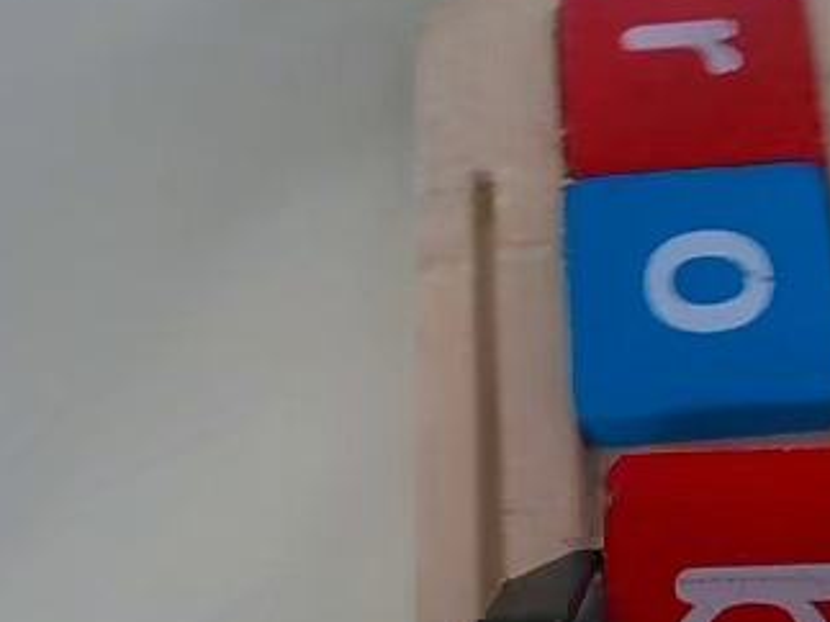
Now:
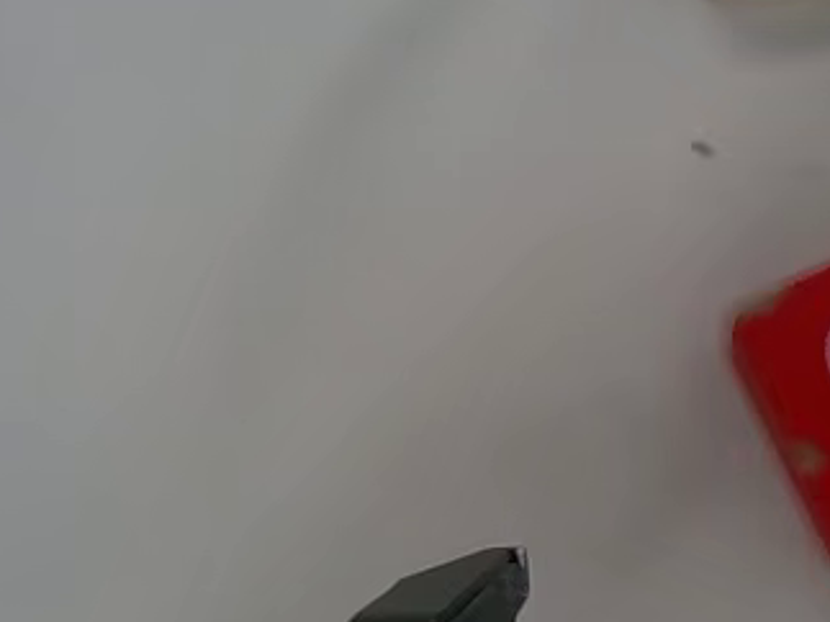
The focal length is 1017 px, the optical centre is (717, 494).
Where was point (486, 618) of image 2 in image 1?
on the gripper
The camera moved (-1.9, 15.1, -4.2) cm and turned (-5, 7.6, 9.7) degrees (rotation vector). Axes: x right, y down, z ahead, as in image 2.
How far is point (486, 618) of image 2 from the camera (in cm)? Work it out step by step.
Match in image 1: it moves with the camera, so can't triangulate
Depth by eye ~ 8.7 cm
